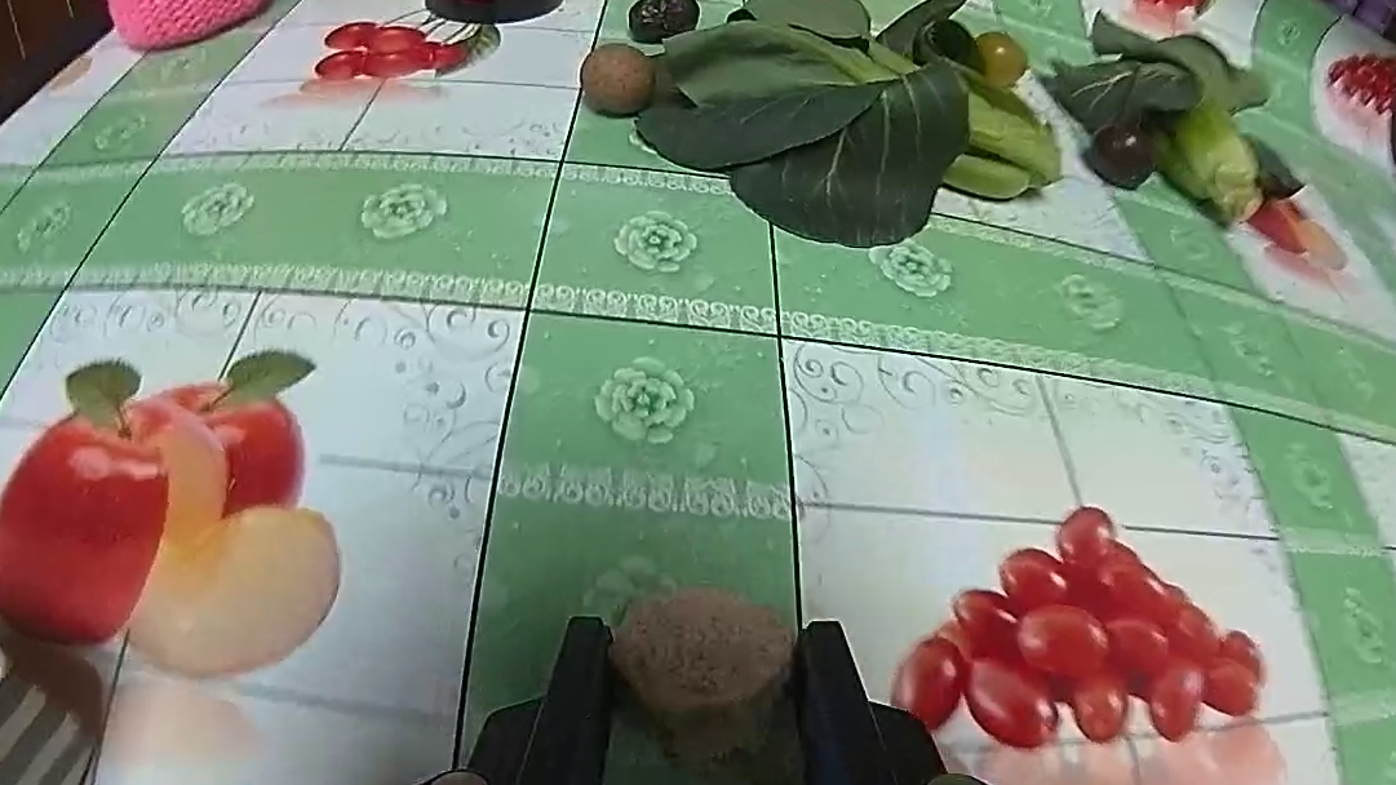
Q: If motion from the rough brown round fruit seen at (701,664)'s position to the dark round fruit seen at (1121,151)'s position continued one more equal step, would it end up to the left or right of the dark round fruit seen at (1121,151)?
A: right
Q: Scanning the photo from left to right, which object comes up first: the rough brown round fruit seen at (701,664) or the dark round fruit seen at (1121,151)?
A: the rough brown round fruit
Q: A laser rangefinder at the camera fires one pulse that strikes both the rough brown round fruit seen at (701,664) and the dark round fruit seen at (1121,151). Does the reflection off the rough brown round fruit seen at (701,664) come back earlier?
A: yes
